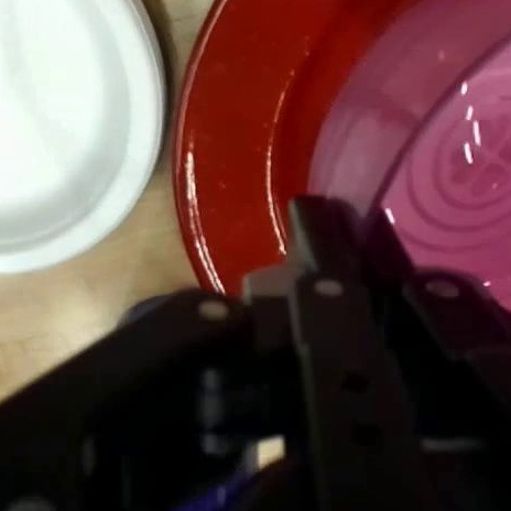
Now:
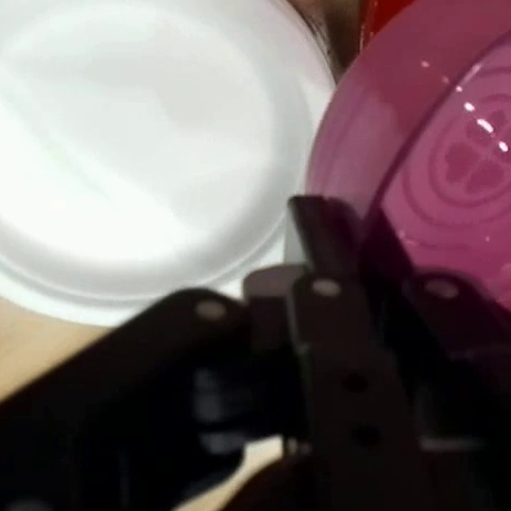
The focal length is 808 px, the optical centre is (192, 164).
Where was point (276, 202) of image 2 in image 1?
[83, 193]
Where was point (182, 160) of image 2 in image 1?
[11, 117]
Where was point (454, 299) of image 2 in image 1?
on the gripper
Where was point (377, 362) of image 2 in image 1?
on the gripper
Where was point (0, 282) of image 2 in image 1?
out of view
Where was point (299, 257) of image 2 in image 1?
on the gripper
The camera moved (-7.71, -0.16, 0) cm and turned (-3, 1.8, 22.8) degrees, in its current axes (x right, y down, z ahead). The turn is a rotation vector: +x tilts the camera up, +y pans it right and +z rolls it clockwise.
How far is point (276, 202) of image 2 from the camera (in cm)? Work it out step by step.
Match in image 1: (83, 193)
Lens distortion: small
Without the rotation = (83, 193) rotated by (3, -1.8, -22.8) degrees = (69, 197)
Disparity in x = 69 − 276 = -207 px
Pixels from centre = 69 − 192 = -123 px
Depth = (focal length × move right − pixels from centre × move ahead) ÷ disparity = (808 × (-7.71) − (-123) × 0) ÷ (-207) = (-6229.68 − 0) ÷ (-207) = -6229.68 ÷ (-207) = 30.1 cm
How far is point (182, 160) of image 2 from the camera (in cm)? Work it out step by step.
Match in image 1: (11, 117)
Lens distortion: small
Without the rotation = (11, 117) rotated by (3, -1.8, -22.8) degrees = (-28, 155)
Disparity in x = -28 − 182 = -210 px
Pixels from centre = -28 − 192 = -220 px
Depth = (focal length × move right − pixels from centre × move ahead) ÷ disparity = (808 × (-7.71) − (-220) × 0) ÷ (-210) = (-6229.68 − 0) ÷ (-210) = -6229.68 ÷ (-210) = 29.7 cm
